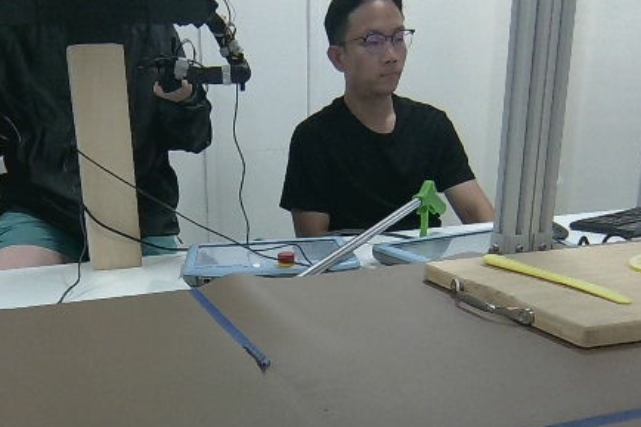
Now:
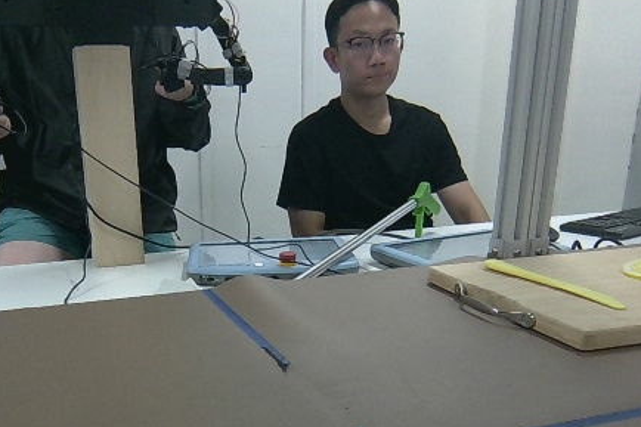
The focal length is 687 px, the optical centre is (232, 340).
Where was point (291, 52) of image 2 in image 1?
[296, 53]
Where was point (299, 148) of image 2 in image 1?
[301, 148]
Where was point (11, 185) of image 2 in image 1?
[10, 189]
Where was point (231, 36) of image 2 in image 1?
[227, 33]
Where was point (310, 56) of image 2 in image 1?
[315, 55]
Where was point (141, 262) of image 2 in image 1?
[138, 265]
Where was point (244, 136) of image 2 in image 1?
[243, 136]
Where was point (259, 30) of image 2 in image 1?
[262, 29]
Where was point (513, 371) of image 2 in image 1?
[507, 370]
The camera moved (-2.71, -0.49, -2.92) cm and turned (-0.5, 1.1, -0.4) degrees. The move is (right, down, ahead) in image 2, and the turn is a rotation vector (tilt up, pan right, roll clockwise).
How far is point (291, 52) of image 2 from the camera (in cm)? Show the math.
In image 1: (296, 53)
Lens distortion: small
Corrected for the turn = (296, 53) rotated by (0.5, -1.1, 0.4) degrees = (285, 47)
Shift in x = 285 - 291 = -6 px, too small to triangulate
Estimated depth ≈ 261.8 cm
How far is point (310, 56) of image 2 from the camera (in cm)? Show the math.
In image 1: (315, 55)
Lens distortion: small
Corrected for the turn = (315, 55) rotated by (0.5, -1.1, 0.4) degrees = (304, 49)
Shift in y = 49 - 56 = -7 px, too small to triangulate
Estimated depth ≈ 264.8 cm
